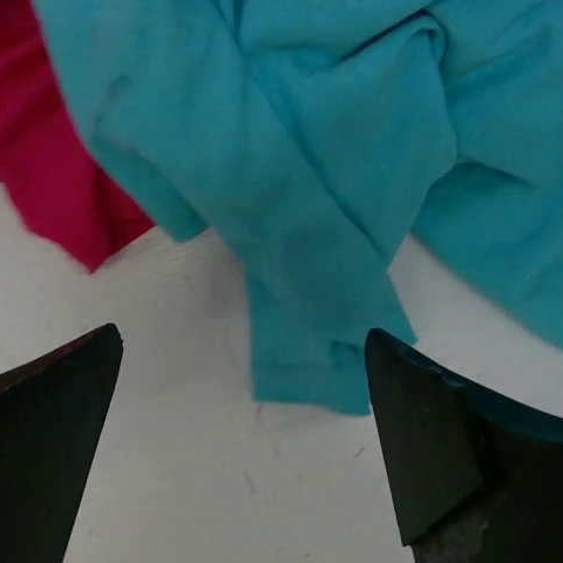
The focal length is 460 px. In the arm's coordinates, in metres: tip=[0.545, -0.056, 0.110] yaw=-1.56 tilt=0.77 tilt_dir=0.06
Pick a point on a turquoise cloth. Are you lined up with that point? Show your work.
Turquoise cloth: at (316, 129)
Spot straight below the gripper: (256, 301)
Gap right in the picture ≈ 0.025 m
Gap up in the picture ≈ 0.074 m
Picture right, in the arm's axes = (cos(yaw), sin(yaw)) = (cos(-1.56), sin(-1.56)) = (0.011, -1.000)
Picture up, in the arm's axes = (-sin(yaw), cos(yaw)) = (1.000, 0.011)
Move = gap right × picture right + gap up × picture up = 0.025 × (0.011, -1.000) + 0.074 × (1.000, 0.011) = (0.074, -0.024) m
Goal = tip + move = (0.545, -0.056) + (0.074, -0.024) = (0.619, -0.080) m
Length of the move = √(0.074² + (-0.024)²) = 0.078 m
Lined up (within 0.02 m)? 0.078 ≥ 0.02, so no
